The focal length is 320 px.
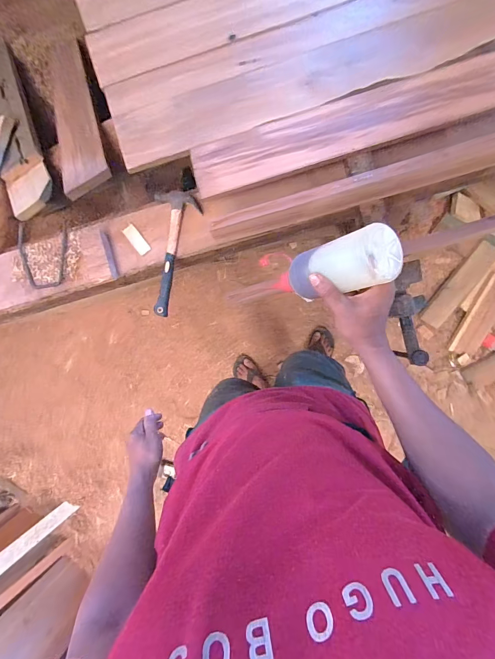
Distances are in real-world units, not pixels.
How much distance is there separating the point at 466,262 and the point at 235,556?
155.6 cm

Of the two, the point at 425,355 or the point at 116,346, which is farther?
the point at 116,346

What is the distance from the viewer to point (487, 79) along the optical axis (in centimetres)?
64.0

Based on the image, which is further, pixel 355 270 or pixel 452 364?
pixel 452 364

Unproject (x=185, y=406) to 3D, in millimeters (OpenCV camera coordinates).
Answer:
(-290, 363, 1515)

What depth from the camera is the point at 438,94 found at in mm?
644

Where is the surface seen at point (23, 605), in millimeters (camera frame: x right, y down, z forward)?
(-948, 1168, 1368)

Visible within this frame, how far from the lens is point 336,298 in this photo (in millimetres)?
417

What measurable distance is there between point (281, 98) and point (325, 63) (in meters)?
0.108

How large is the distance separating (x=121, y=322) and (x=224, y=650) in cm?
152.7

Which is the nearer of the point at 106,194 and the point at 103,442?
the point at 106,194

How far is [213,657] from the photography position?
160 mm

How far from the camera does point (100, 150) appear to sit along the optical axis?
0.734m

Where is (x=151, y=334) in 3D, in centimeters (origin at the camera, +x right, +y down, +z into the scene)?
(-45.0, 2.5, 152.4)

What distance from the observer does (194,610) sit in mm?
183

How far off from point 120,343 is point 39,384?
478mm

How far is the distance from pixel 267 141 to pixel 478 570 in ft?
2.327

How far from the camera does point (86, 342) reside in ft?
5.205

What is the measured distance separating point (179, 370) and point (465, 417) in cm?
136.5

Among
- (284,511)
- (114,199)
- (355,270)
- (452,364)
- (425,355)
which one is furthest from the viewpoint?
(452,364)

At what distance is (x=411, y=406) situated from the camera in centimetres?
39.8

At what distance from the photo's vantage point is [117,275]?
0.724m

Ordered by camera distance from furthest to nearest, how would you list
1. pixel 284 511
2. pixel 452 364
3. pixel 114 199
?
pixel 452 364 → pixel 114 199 → pixel 284 511
